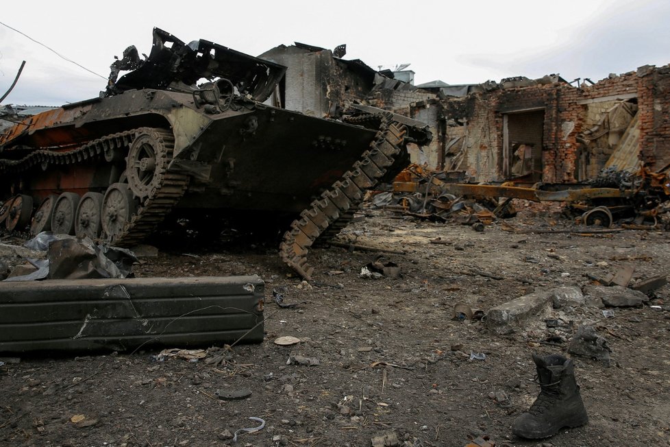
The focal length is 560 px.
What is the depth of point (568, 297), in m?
4.637
